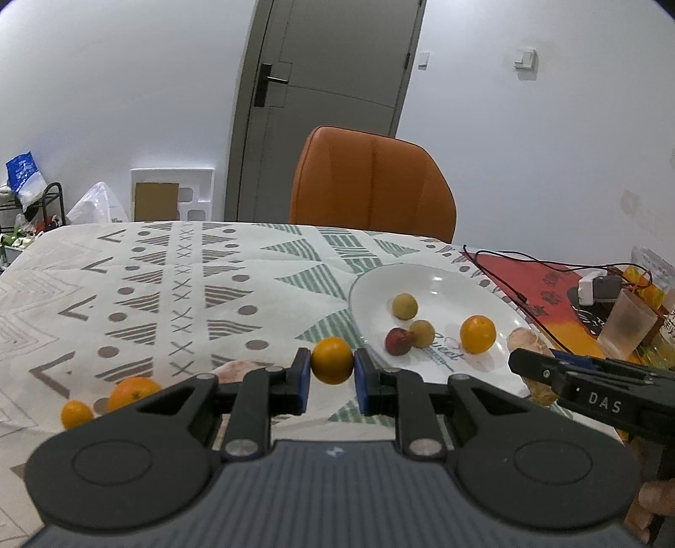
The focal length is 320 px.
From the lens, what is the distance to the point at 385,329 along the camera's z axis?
29.6cm

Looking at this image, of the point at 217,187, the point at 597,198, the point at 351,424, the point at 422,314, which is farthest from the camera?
the point at 217,187

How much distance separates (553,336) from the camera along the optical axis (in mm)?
358

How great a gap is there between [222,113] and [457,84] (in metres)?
1.111

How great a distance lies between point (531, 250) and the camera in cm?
87.3

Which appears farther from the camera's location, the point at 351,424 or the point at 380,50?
the point at 380,50

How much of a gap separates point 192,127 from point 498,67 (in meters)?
1.399

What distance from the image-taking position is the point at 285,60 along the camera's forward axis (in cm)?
125.2

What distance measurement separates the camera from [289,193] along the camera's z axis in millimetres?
1644

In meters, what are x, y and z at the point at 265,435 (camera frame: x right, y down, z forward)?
(-0.016, 0.035, 0.065)

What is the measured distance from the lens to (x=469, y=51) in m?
0.995

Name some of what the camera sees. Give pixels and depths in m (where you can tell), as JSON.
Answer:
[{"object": "white plate", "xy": [443, 283], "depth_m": 0.353}, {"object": "plastic cup", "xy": [627, 325]}, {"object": "orange chair", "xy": [373, 186], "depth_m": 0.776}, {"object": "small orange", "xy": [76, 414]}, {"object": "white adapter", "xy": [591, 288], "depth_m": 0.467}]

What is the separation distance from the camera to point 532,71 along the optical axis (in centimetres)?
73.4

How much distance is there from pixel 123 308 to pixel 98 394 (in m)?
0.099

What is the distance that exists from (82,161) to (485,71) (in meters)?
1.947

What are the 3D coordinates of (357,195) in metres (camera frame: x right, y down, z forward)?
(0.057, -0.210, 0.748)

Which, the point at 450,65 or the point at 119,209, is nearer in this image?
the point at 450,65

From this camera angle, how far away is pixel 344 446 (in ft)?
0.198
